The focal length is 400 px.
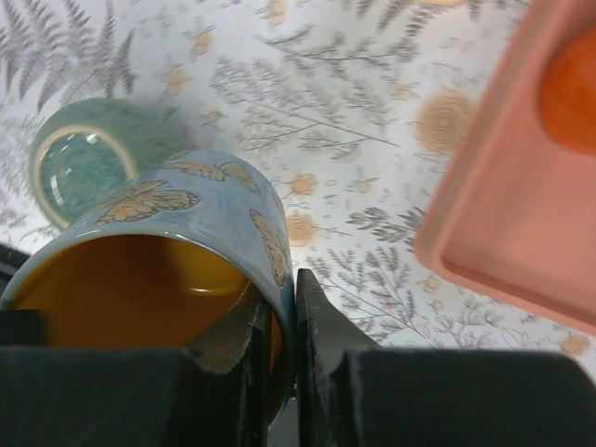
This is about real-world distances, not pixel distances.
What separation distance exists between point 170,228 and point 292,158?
23.2 centimetres

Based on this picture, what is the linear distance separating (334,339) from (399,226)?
0.258 m

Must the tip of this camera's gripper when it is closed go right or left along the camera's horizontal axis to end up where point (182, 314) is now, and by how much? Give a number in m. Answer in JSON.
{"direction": "left", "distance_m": 0.044}

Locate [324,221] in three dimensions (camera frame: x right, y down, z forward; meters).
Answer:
(0.022, -0.002, 0.333)

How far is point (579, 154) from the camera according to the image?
285mm

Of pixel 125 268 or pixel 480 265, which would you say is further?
pixel 480 265

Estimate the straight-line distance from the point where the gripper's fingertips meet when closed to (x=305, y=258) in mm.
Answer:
193

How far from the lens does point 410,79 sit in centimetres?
30.4

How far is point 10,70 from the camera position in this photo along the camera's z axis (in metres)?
0.329

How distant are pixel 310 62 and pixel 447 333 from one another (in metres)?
0.249

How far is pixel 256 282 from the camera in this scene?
10.6 cm

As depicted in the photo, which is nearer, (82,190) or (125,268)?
(125,268)

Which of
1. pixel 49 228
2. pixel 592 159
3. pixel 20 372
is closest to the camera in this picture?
pixel 20 372

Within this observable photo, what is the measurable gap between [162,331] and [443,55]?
0.270 m

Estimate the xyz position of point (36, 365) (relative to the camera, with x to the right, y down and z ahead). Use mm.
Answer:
(-22, 12, 33)

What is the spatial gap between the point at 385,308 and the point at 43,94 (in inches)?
13.44

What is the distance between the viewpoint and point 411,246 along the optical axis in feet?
1.084

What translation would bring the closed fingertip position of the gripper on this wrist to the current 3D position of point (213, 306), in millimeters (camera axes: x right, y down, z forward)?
(-32, 17, 27)

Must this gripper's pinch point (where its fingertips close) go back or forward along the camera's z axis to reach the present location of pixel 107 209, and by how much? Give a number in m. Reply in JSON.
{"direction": "back", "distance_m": 0.036}

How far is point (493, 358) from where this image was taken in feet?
0.111

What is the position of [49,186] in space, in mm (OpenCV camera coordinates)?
(-163, -24, 259)

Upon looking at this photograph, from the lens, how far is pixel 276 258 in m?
0.125

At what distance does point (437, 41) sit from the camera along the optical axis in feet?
0.974

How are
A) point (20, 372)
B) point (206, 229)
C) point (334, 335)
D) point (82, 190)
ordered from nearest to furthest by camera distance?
point (20, 372) → point (334, 335) → point (206, 229) → point (82, 190)

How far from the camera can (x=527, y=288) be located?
1.026ft

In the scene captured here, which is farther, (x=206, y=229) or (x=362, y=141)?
(x=362, y=141)

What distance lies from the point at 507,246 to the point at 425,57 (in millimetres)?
154
